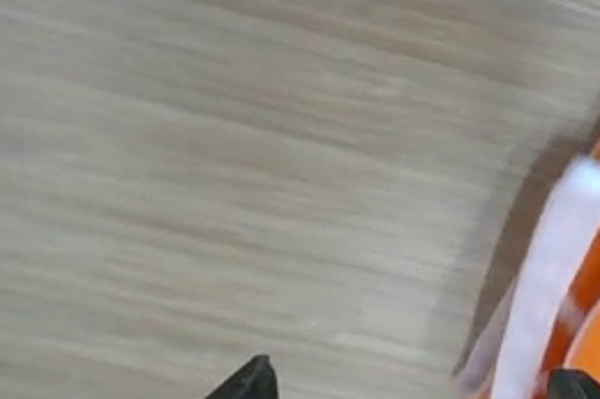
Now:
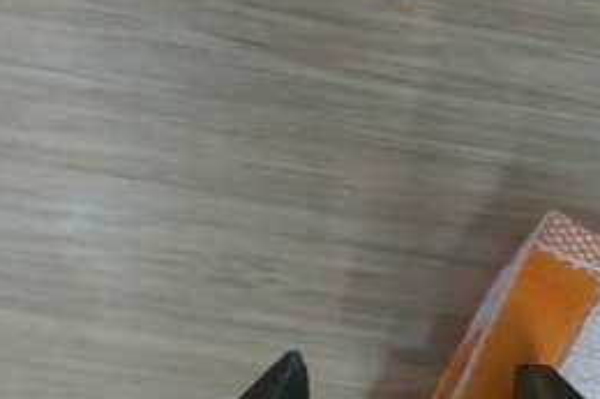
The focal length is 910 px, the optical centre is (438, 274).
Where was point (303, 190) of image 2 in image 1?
[548, 81]
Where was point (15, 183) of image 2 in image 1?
[359, 59]
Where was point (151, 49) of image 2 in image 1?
out of view
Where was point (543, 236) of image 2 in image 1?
out of view
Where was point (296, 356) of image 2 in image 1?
on the gripper
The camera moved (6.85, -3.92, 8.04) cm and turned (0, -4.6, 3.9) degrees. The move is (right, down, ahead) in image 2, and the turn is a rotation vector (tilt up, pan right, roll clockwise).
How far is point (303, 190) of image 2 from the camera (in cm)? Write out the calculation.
In image 1: (548, 81)
Lens distortion: small
Corrected for the turn = (548, 81) rotated by (0, 4.6, -3.9) degrees = (609, 69)
Parallax in x = 609 - 303 = 306 px
Pixels from centre = 609 - 438 = 171 px
Depth = (focal length * move right - pixels from centre * move ahead) / parallax = (910 * 6.85 - 171 * 8.04) / 306 = (6233.5 - 1374.84) / 306 = 4858.66 / 306 = 15.9 cm
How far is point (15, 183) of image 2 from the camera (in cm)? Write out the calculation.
In image 1: (359, 59)
Lens distortion: small
Corrected for the turn = (359, 59) rotated by (0, 4.6, -3.9) degrees = (418, 63)
Parallax in x = 418 - 15 = 403 px
Pixels from centre = 418 - 438 = -20 px
Depth = (focal length * move right - pixels from centre * move ahead) / parallax = (910 * 6.85 - (-20) * 8.04) / 403 = (6233.5 - (-160.8)) / 403 = 6394.3 / 403 = 15.9 cm
